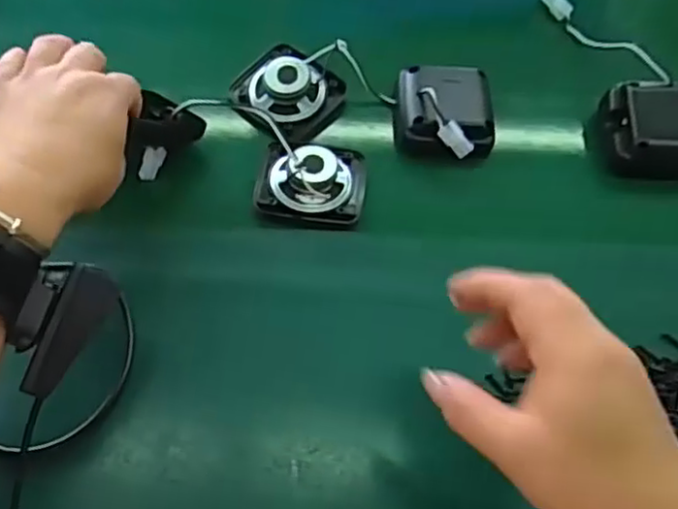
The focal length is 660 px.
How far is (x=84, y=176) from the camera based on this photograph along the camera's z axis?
32.1 cm

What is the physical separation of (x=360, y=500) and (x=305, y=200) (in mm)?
201

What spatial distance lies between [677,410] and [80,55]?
395 mm

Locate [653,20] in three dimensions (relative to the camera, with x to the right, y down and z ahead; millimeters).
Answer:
(355, -264, 883)

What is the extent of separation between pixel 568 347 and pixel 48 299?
23.5 centimetres

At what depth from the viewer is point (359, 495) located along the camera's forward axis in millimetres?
413

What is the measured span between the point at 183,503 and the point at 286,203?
209 mm

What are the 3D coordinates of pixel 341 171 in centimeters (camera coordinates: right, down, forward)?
(-0.2, -5.4, 46.5)

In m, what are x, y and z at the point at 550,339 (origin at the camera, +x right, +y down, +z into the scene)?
(0.083, 0.037, 0.282)

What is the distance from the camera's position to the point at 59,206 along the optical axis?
0.999ft

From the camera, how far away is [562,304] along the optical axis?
0.290 metres

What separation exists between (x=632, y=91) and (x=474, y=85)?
104 millimetres

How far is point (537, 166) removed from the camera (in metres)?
0.527

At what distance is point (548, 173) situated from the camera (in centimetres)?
52.6

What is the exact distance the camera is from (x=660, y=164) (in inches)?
19.47

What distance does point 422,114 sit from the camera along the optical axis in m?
0.484

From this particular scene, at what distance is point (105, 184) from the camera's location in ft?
1.132
